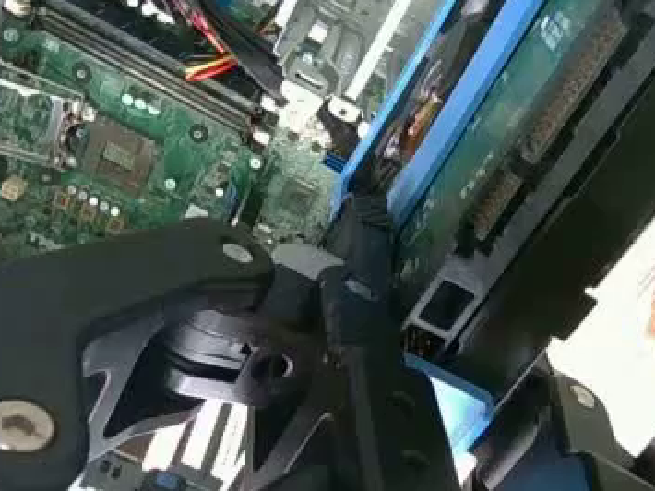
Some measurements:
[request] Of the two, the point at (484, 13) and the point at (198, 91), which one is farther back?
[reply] point at (198, 91)
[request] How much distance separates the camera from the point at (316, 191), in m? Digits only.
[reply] 0.475
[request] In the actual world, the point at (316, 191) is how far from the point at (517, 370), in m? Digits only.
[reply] 0.360
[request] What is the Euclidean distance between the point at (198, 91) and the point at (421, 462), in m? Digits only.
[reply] 0.393
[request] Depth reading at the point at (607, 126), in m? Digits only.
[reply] 0.102
